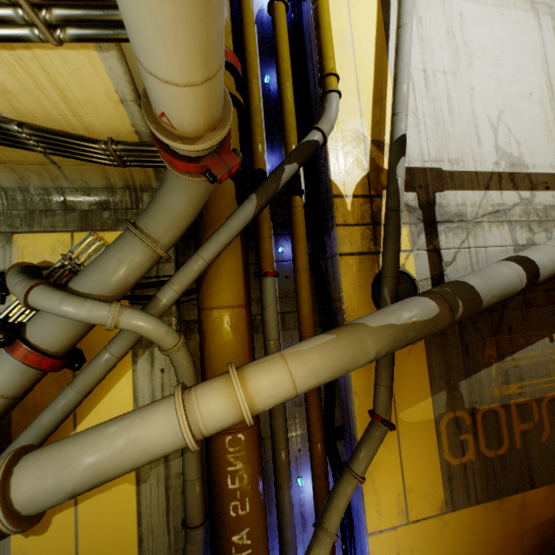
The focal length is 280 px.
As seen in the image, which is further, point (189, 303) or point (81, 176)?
point (189, 303)

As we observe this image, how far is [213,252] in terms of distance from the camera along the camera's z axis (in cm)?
354

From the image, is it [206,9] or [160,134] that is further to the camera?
[160,134]

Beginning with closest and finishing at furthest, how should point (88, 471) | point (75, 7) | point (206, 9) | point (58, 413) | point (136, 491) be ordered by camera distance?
point (206, 9) → point (75, 7) → point (88, 471) → point (58, 413) → point (136, 491)

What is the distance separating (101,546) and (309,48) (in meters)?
7.90

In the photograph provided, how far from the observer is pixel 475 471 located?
14.4ft

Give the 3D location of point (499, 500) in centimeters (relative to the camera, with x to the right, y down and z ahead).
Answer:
(354, 356, 442)

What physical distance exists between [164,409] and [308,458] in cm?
283

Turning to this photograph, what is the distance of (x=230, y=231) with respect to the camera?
142 inches

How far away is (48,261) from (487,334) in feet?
21.9

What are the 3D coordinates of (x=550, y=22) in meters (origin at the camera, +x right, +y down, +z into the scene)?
(5.76, -5.39, 5.86)

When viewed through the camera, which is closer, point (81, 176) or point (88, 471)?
point (88, 471)

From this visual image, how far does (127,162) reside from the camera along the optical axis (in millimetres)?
3121

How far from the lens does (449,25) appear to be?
5.28 m

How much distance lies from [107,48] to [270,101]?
346cm

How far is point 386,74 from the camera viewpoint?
15.9 feet

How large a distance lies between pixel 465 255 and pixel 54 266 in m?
6.15

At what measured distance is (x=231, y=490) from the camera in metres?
3.40

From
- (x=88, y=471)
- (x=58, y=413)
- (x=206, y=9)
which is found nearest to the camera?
(x=206, y=9)

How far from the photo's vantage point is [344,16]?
4.81 m

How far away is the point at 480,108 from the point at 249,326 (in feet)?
19.3

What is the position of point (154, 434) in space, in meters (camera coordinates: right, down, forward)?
(-1.08, 1.38, 2.44)

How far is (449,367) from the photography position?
449 cm
